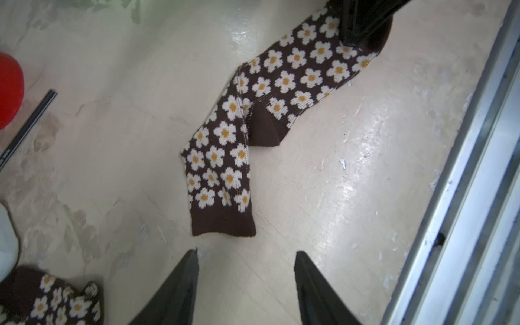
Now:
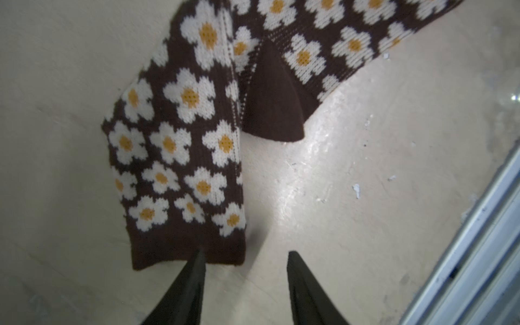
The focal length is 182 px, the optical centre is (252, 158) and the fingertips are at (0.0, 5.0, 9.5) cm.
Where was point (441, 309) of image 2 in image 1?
[437, 275]
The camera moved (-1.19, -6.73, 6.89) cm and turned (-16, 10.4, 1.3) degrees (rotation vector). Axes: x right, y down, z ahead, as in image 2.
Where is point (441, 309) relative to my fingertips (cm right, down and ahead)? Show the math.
Match in image 1: (437, 275)
Lens distortion: small
Corrected for the turn = (437, 275) rotated by (16, -10.4, -1.3) degrees = (366, 200)
Shift in y = 200 - 309 = -109 px
Pixels from centre = 200 - 158 = 42 px
Depth = (focal length · move down - pixels from centre · move ahead) / shift = (182 · (-6.73) - 42 · 6.89) / (-109) = (-1224.86 - 289.38) / (-109) = -1514.24 / (-109) = 13.9 cm
Right of the camera ≈ 14.5 cm
Down from the camera ≈ 10.9 cm
From the fingertips = (right, down, depth) - fingertips = (14.5, 10.9, 13.9) - (0.0, 5.0, 9.5) = (14.5, 5.9, 4.4) cm
Between the fingers? no
